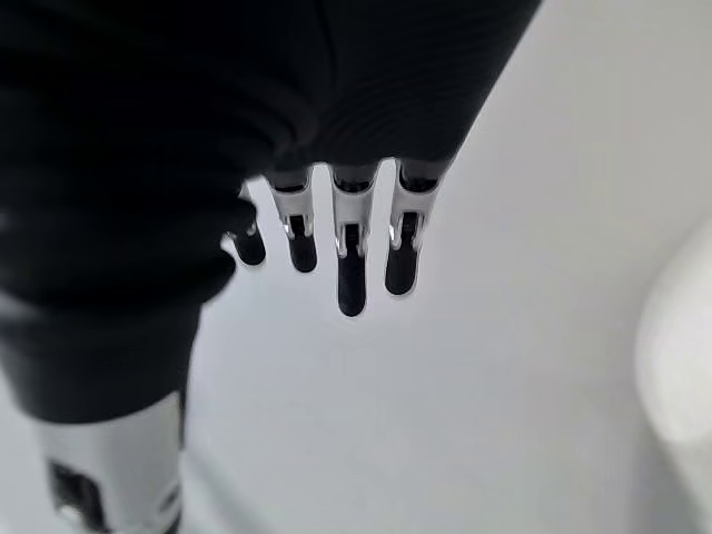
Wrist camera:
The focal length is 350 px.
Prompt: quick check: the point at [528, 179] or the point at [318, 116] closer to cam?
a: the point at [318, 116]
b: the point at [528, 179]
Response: a

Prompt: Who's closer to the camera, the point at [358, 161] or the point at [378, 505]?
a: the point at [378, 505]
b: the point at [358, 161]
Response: b

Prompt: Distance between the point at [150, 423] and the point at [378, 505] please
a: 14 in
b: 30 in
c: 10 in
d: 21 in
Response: d

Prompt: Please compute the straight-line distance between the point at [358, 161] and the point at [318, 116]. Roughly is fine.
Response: 1 in

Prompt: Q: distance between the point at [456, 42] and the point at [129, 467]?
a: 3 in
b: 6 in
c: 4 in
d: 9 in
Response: c

